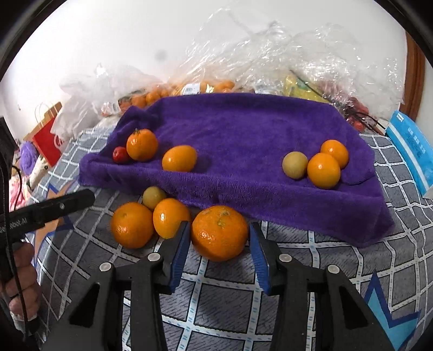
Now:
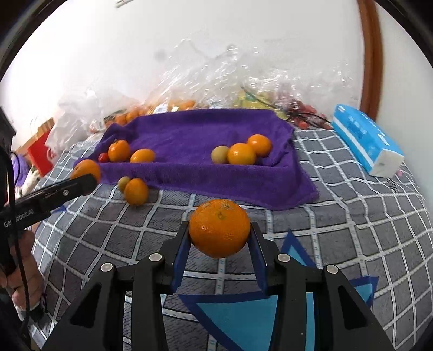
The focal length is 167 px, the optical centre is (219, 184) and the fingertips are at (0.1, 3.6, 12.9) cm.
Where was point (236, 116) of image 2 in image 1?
[292, 107]
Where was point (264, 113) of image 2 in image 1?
[324, 107]
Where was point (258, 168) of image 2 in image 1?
[357, 198]
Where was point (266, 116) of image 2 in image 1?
[326, 112]
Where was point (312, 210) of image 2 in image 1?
[392, 247]
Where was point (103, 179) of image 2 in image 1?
[122, 186]
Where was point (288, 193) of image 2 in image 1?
[374, 227]
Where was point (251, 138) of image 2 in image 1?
[326, 143]
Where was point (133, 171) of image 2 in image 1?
[167, 180]
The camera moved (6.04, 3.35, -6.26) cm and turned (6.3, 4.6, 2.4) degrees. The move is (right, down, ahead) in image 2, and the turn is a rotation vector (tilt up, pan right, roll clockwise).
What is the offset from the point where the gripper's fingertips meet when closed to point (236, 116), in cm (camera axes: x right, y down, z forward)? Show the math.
In image 1: (292, 107)
Lens distortion: too large to triangulate
Estimated depth ≈ 31.9 cm
Right of the camera ≈ 3.5 cm
Down from the camera ≈ -13.8 cm
Offset = (right, down, depth) - fingertips = (3.5, -13.8, 31.9) - (0.1, 3.6, 12.9) = (3.4, -17.4, 19.0) cm
If I closed now, would that point be between the fingertips? no
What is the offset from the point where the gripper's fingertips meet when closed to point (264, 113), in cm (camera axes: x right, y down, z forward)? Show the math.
In image 1: (324, 107)
Lens distortion: too large to triangulate
Estimated depth ≈ 30.2 cm
Right of the camera ≈ 8.9 cm
Down from the camera ≈ -14.1 cm
Offset = (right, down, depth) - fingertips = (8.9, -14.1, 30.2) - (0.1, 3.6, 12.9) = (8.8, -17.7, 17.3) cm
If I closed now, would that point be between the fingertips? no
